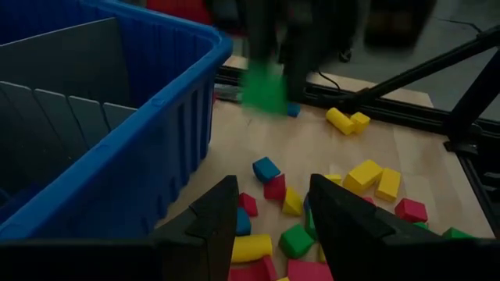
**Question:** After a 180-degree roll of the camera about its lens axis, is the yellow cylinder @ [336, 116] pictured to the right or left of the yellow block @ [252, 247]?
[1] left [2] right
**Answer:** [1] left

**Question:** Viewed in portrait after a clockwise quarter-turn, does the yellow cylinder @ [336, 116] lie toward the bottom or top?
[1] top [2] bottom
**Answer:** [2] bottom

